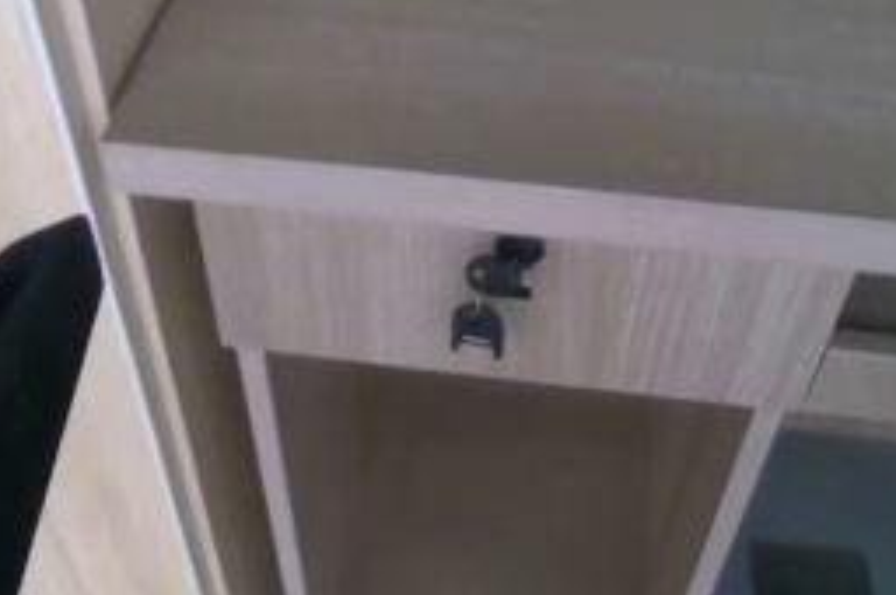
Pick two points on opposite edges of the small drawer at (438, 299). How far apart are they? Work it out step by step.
Physical span ≈ 26.5 cm
Edge pixels: (211, 276), (824, 340)
Apparent span = √((824 - 211)² + (340 - 276)²) = 616 px
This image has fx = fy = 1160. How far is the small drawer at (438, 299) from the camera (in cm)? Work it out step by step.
Depth = focal length · physical span / apparent span = 1160 · 26.5 / 616 = 49.9 cm
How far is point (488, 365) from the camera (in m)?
0.524
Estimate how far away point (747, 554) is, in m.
1.016
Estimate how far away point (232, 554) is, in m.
0.728
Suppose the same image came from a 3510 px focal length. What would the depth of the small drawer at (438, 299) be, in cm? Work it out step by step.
Depth = focal length · physical span / apparent span = 3510 · 26.5 / 616 = 151.0 cm
